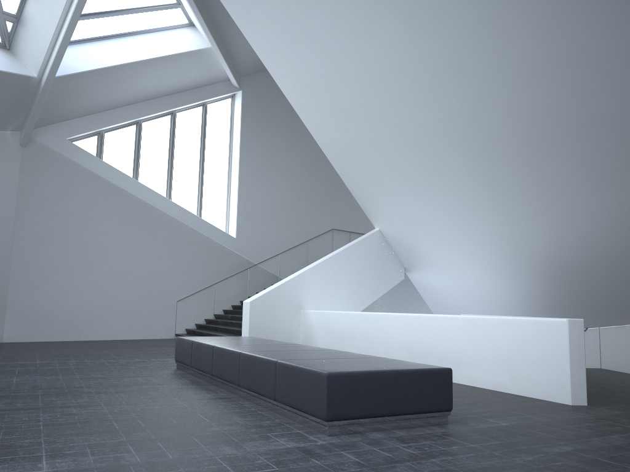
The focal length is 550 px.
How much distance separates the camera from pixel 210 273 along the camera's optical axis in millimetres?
19799

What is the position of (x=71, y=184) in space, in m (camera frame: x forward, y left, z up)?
(16.65, 7.45, 1.59)

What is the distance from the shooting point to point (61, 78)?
15.0 meters

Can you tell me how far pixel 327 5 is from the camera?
9937mm

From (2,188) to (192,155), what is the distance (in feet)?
22.8

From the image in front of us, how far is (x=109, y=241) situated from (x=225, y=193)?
17.4ft

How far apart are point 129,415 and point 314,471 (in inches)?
104

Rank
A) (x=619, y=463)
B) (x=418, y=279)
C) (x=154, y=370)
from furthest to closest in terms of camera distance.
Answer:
(x=418, y=279) > (x=154, y=370) > (x=619, y=463)

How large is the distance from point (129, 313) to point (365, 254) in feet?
25.7

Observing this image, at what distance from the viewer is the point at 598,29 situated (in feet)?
21.0

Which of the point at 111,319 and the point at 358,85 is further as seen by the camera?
the point at 111,319

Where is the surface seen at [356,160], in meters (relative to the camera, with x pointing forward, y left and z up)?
(14.45, -1.10, 2.01)

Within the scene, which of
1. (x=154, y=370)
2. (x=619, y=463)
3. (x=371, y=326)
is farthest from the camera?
(x=371, y=326)

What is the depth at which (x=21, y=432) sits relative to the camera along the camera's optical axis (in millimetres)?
4814

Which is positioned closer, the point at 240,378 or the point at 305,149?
the point at 240,378

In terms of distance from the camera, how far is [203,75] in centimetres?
1961

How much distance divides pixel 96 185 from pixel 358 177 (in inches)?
328

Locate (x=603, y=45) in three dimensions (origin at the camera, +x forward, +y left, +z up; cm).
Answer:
(651, -344, 227)

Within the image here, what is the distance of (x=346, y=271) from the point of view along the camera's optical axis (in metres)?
15.9

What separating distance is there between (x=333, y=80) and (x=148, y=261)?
9.62 meters

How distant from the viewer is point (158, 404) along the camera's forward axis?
629 cm

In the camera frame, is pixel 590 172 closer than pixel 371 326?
Yes

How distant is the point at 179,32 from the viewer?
59.1 ft
